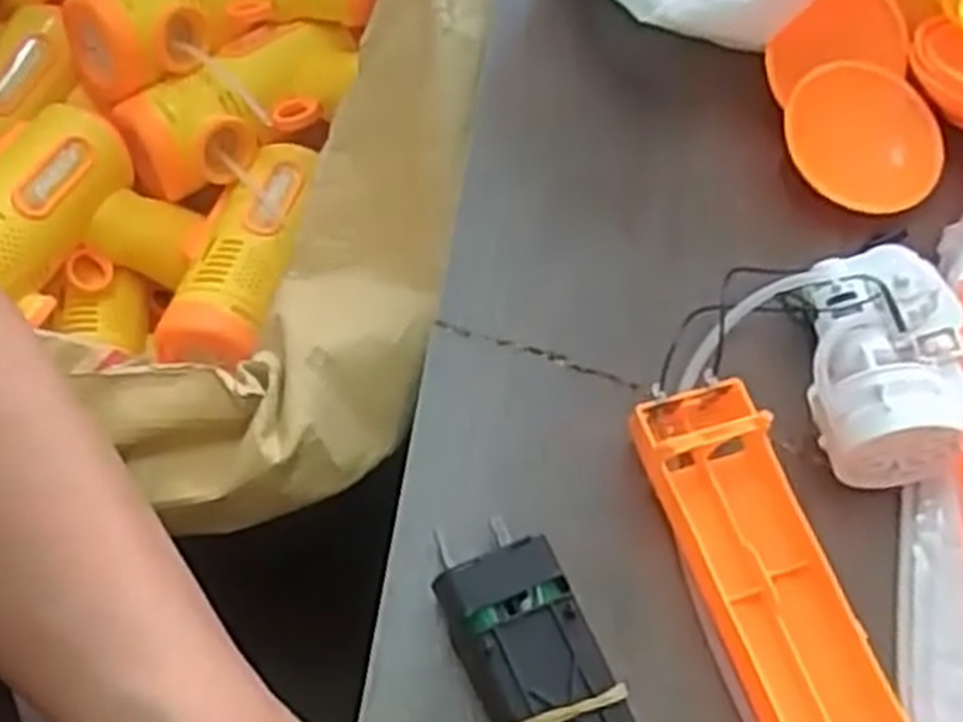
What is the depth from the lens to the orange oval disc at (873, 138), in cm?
35.1
